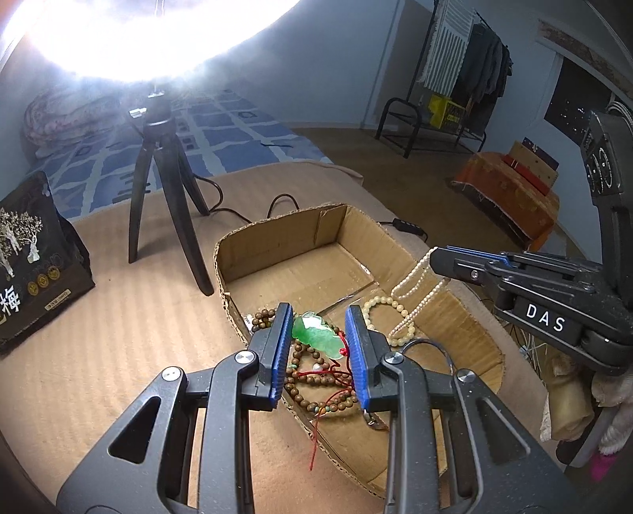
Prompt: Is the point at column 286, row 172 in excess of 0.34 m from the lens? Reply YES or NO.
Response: YES

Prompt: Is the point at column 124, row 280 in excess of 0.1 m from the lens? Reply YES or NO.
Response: YES

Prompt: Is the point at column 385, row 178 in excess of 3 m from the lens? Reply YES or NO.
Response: NO

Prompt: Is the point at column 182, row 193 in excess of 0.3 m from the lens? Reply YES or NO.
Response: NO

